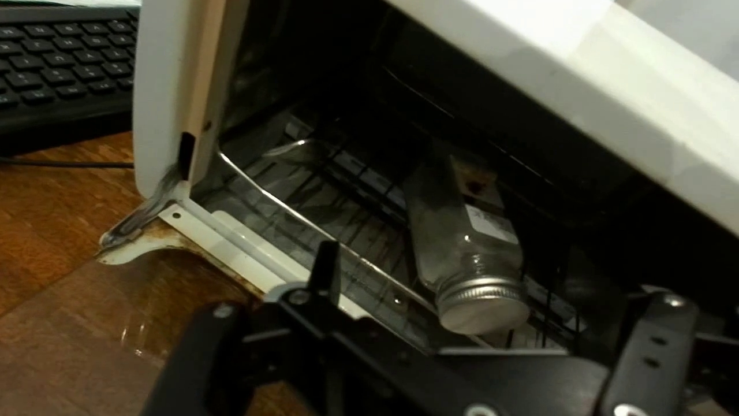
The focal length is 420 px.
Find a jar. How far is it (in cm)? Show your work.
Position in the image: (444, 242)
Edges: (412, 247), (513, 228)
Apparent size = sqrt((513 - 412)^2 + (247 - 228)^2) = 103 px
Actual size: about 6.1 cm
Depth = focal length * actual size / apparent size = 420 * 6.1 / 103 = 24.9 cm
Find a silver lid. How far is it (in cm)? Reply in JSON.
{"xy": [484, 309], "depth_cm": 20.9}
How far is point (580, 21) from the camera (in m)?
0.17
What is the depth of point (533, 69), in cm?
13.5
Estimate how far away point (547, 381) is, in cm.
8.7
